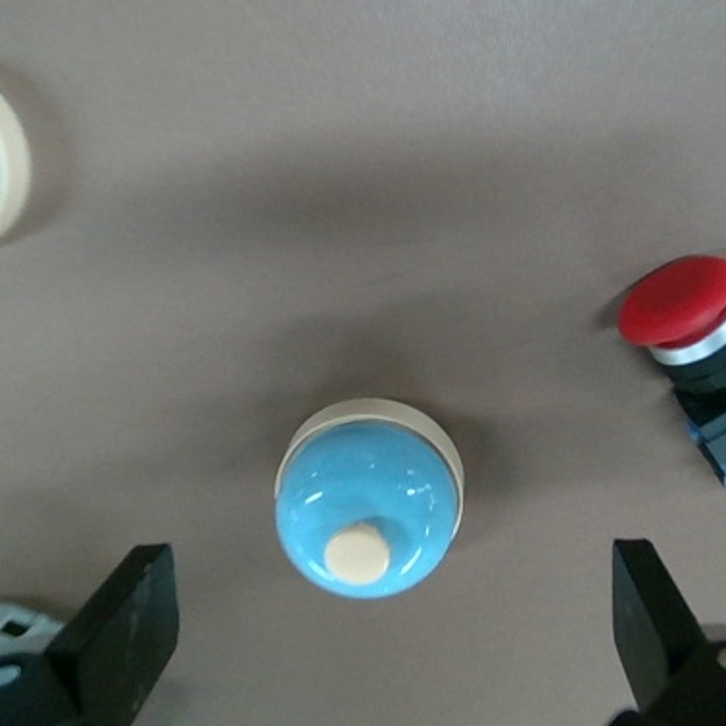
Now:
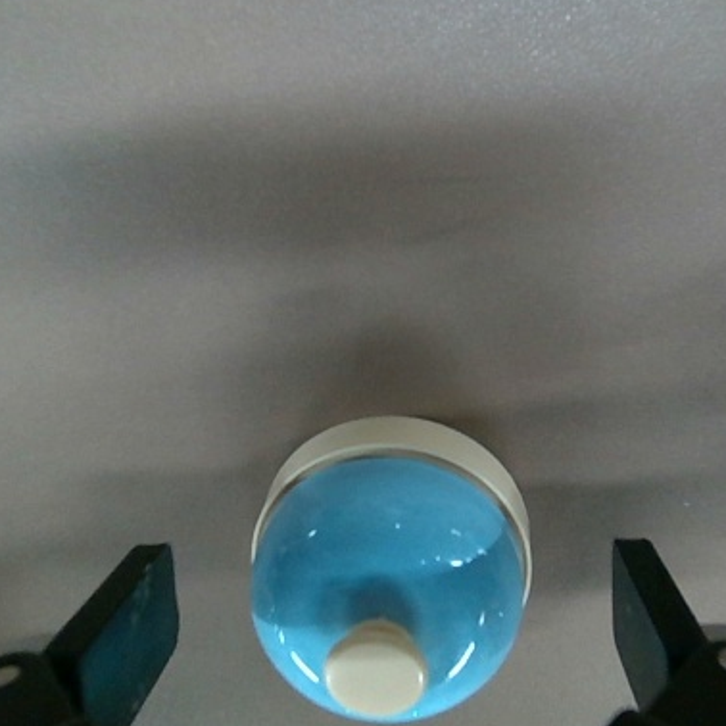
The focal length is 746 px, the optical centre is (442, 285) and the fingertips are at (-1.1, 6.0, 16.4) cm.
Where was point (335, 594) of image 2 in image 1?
[331, 507]
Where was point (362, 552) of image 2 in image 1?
[348, 482]
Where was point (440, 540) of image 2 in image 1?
[400, 476]
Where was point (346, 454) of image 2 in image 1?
[339, 421]
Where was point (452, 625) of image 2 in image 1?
[407, 527]
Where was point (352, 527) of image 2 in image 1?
[342, 467]
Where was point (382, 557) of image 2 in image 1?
[361, 485]
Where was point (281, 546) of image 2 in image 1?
[296, 481]
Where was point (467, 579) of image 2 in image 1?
[418, 501]
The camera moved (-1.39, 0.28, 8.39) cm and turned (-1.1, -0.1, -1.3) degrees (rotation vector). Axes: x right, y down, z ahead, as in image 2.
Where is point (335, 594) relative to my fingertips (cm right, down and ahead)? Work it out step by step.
In image 1: (331, 507)
Lens distortion: small
Without the rotation = (331, 507) rotated by (1.1, 0.1, 1.3) degrees = (328, 489)
Disparity in y = 489 − 594 = -105 px
Pixels from centre = 489 − 285 = 204 px
Depth = (focal length × move down − pixels from centre × move ahead) / disparity = (746 × 0.28 − 204 × 8.39) / (-105) = (208.88 − 1711.56) / (-105) = -1502.68 / (-105) = 14.3 cm
Right of the camera = (x − centre x) × depth / focal length = (335 − 442) × 14.3 / 746 = -2.1 cm
Down from the camera = (y − centre y) × depth / focal length = (594 − 285) × 14.3 / 746 = 5.9 cm
From the fingertips = (right, down, depth) − fingertips = (-2.1, 5.9, 14.3) − (-1.1, 6.0, 16.4) = (-1.0, -0.1, -2.1) cm
Would the fingertips close on that exact spot? yes
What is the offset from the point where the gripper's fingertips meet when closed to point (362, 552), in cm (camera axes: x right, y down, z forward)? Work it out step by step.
In image 1: (348, 482)
Lens distortion: small
Without the rotation = (348, 482) rotated by (1.1, 0.1, 1.3) degrees = (346, 465)
Disparity in y = 465 − 552 = -87 px
Pixels from centre = 465 − 285 = 180 px
Depth = (focal length × move down − pixels from centre × move ahead) / disparity = (746 × 0.28 − 180 × 8.39) / (-87) = (208.88 − 1510.2) / (-87) = -1301.32 / (-87) = 15.0 cm
Right of the camera = (x − centre x) × depth / focal length = (362 − 442) × 15.0 / 746 = -1.6 cm
Down from the camera = (y − centre y) × depth / focal length = (552 − 285) × 15.0 / 746 = 5.4 cm
From the fingertips = (right, down, depth) − fingertips = (-1.6, 5.4, 15.0) − (-1.1, 6.0, 16.4) = (-0.5, -0.6, -1.4) cm
Would the fingertips close on that exact spot? yes
